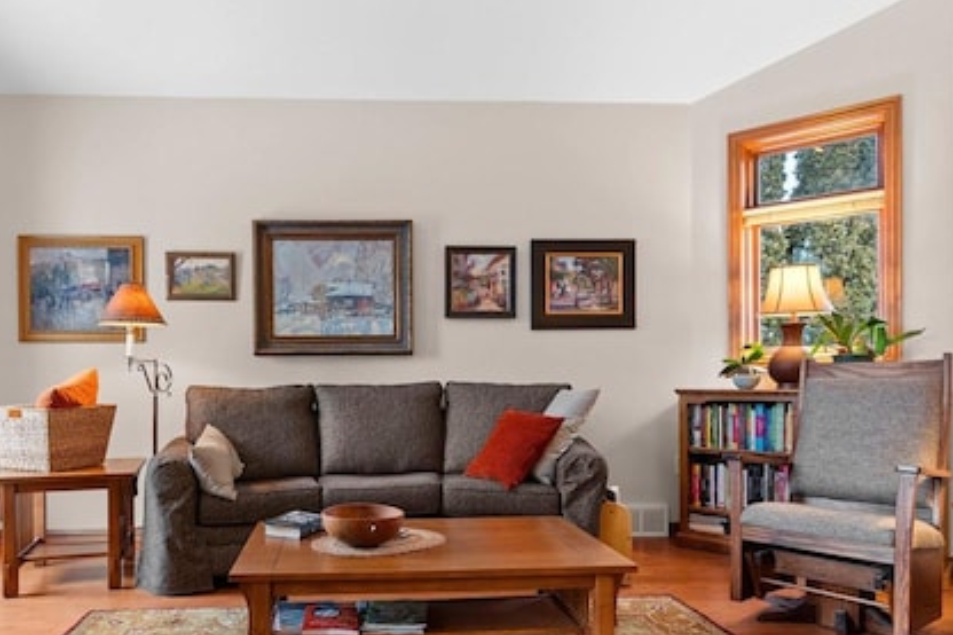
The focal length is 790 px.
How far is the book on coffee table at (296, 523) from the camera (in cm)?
276.2
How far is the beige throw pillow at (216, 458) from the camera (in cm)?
348.4
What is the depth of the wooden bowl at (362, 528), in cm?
252.0
